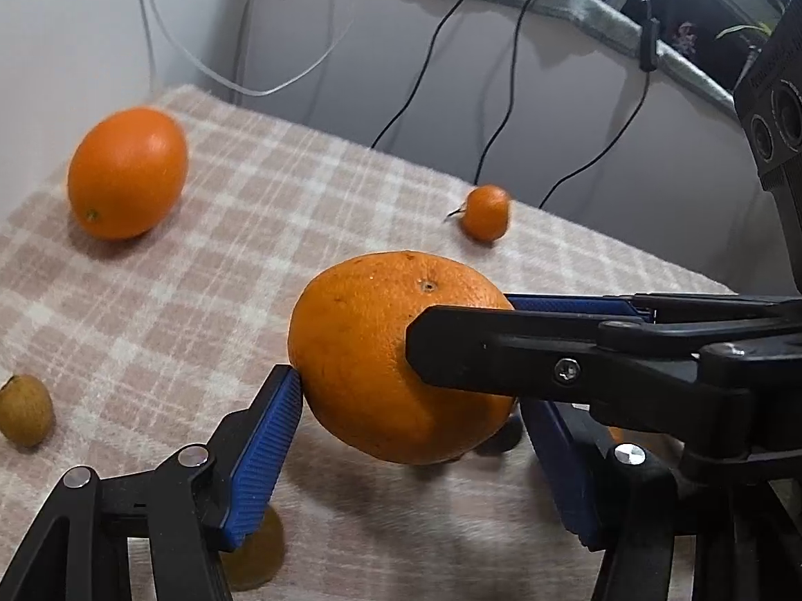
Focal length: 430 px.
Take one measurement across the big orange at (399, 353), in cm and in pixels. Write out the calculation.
Real span ≈ 6.1 cm
Edge pixels: (397, 252), (402, 463)
Apparent span = √((402 − 397)² + (463 − 252)²) = 211 px
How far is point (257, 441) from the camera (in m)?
0.082
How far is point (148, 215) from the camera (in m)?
0.180
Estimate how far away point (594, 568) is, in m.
0.143
